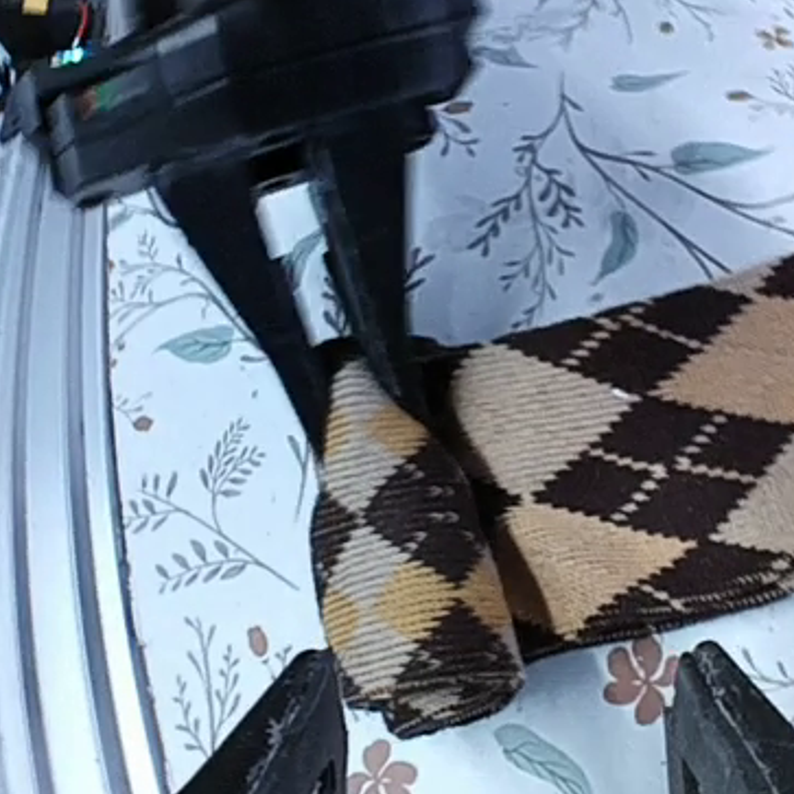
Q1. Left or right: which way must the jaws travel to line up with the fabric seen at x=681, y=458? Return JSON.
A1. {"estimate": "right"}

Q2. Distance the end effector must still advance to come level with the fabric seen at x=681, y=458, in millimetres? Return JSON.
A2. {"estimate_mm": 63}

